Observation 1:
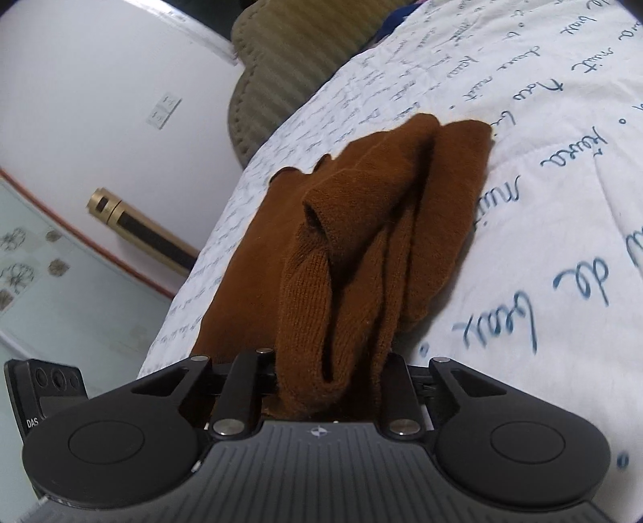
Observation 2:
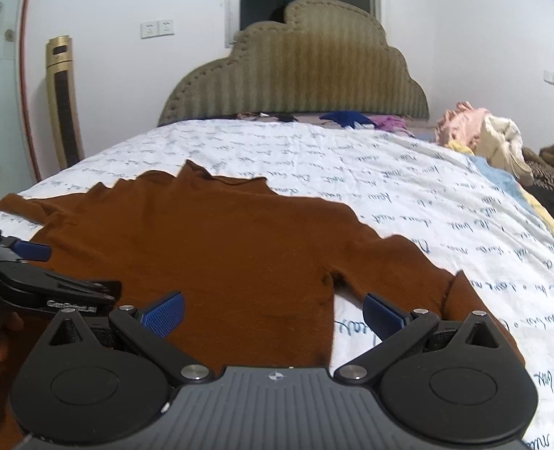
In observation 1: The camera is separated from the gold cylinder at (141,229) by 1.056 meters.
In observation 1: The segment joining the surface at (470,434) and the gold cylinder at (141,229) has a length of 1.267 meters.
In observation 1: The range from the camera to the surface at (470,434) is 0.050 meters.
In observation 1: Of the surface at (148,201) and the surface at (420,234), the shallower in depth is the surface at (420,234).
